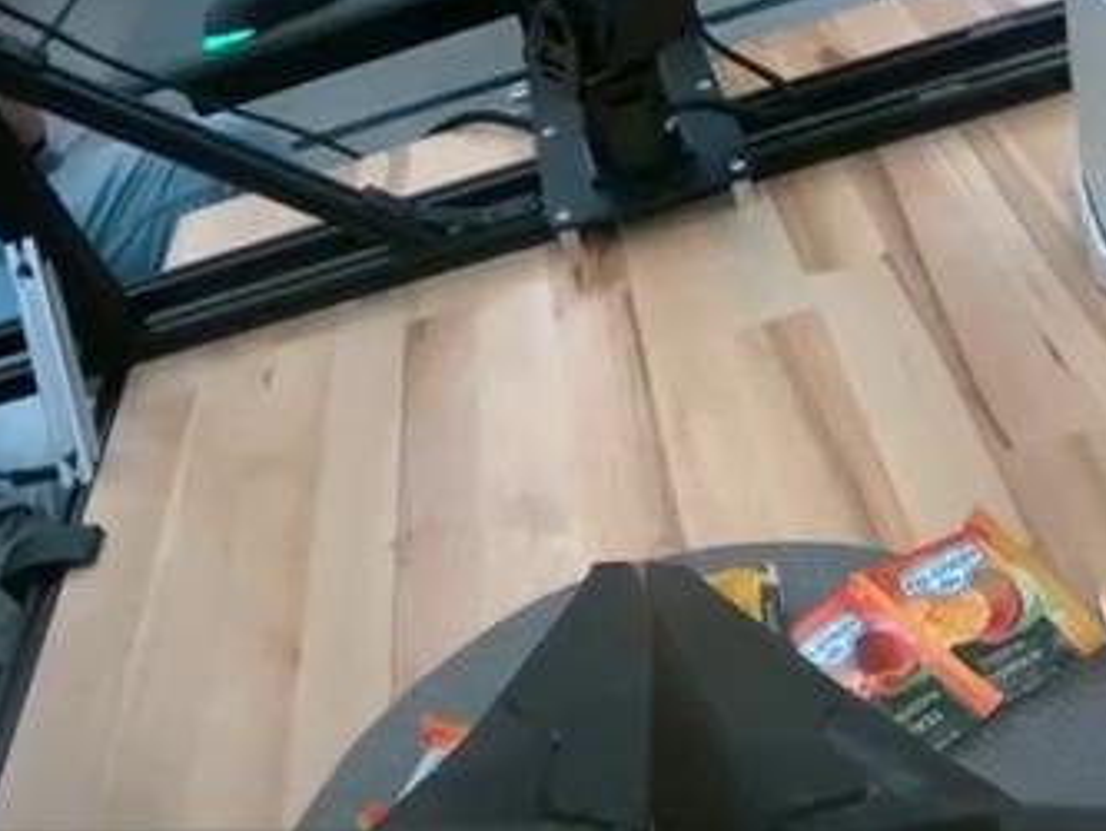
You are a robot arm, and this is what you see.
Operator: Robot gripper fingers open to 2.9 centimetres: is the red-orange Ahmad Tea sachet near (981,599) too wide to fit between them? (Y/N)
Robot: Y
Operator: Give the horizontal direction the red-orange Ahmad Tea sachet near (981,599) has to move in to be centred in the image.
Robot: left
